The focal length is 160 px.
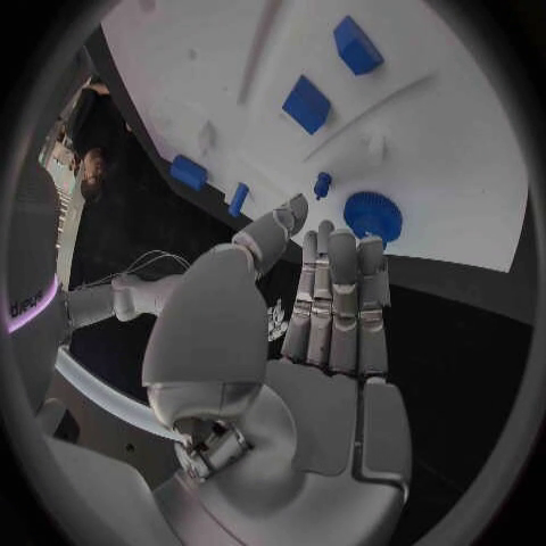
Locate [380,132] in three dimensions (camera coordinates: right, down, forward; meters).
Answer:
(0.064, -0.070, 0.066)

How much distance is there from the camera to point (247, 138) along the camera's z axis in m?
0.127

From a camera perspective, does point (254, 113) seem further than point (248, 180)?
No

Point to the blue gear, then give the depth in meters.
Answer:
(373, 213), 0.118 meters

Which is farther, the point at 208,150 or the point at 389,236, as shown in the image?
the point at 208,150

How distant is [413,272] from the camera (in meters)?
0.191

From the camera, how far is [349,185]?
0.409ft

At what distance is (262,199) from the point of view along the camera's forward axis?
21.6cm

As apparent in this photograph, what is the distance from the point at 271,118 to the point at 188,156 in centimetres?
18.7

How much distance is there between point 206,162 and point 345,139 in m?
0.204

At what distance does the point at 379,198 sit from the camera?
0.362ft

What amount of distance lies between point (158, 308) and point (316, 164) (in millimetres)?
486

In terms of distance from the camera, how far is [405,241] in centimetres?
13.8

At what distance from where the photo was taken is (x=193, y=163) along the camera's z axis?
0.211m

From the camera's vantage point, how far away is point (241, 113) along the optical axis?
100mm

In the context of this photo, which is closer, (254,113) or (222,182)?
(254,113)

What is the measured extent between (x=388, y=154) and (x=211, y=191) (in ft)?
1.230

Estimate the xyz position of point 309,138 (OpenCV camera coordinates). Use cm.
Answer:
(2.5, -7.9, 9.3)
